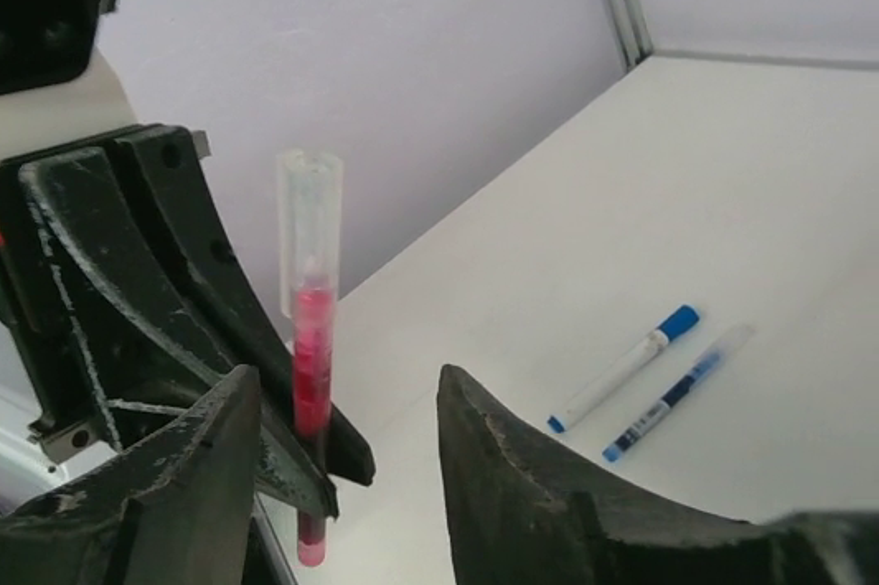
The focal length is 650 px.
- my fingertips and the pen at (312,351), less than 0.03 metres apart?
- yes
